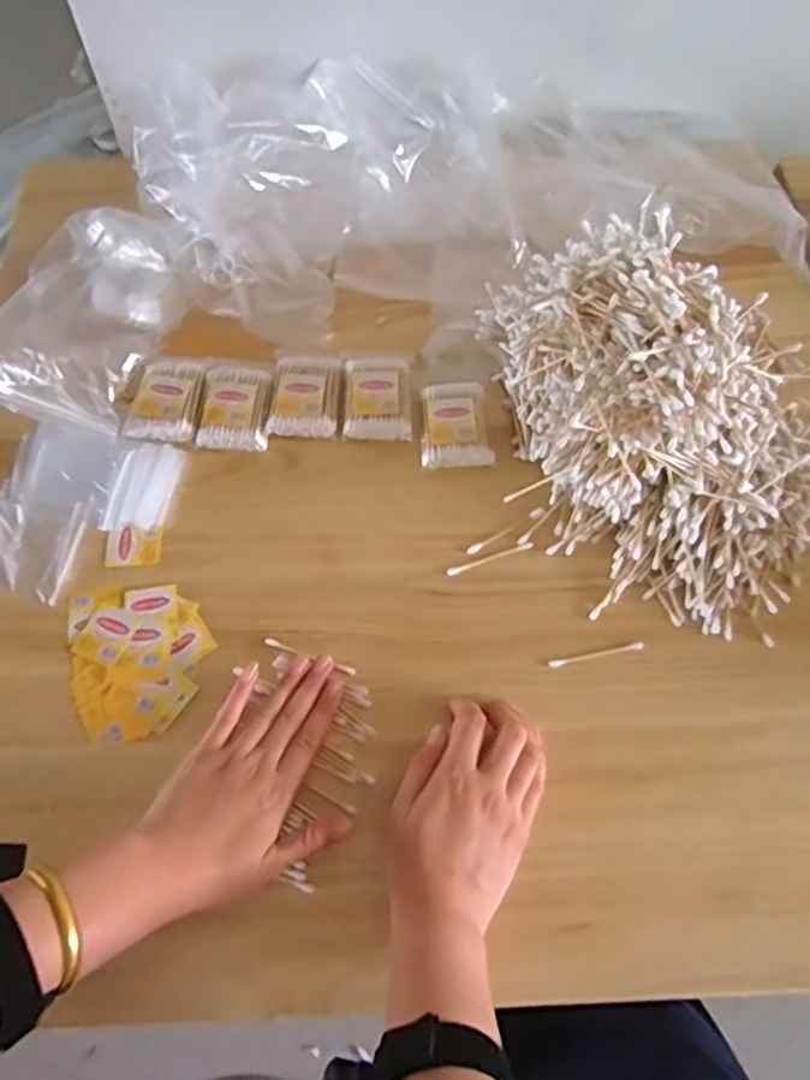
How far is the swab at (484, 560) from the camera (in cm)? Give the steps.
Edge pixels: (446, 574), (532, 545)
Actual span ≈ 7.2 cm
Span in pixels = √((532 − 446)² + (574 − 545)²) = 91 px
Focal length ≈ 730 px
Depth = focal length × actual span / span in pixels = 730 × 7.2 / 91 = 57.8 cm
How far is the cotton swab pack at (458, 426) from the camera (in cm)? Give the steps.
Edge pixels: (458, 383), (458, 468)
Actual span ≈ 7.2 cm
Span in pixels = 468 − 383 = 85 px
Depth = focal length × actual span / span in pixels = 730 × 7.2 / 85 = 61.8 cm
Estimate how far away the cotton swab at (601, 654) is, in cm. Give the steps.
Edge pixels: (546, 666), (644, 645)
Actual span ≈ 7.4 cm
Span in pixels = √((644 − 546)² + (666 − 645)²) = 100 px
Depth = focal length × actual span / span in pixels = 730 × 7.4 / 100 = 54.0 cm
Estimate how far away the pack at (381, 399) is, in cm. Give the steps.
Edge pixels: (377, 358), (377, 441)
Actual span ≈ 7.2 cm
Span in pixels = 441 − 358 = 83 px
Depth = focal length × actual span / span in pixels = 730 × 7.2 / 83 = 63.3 cm
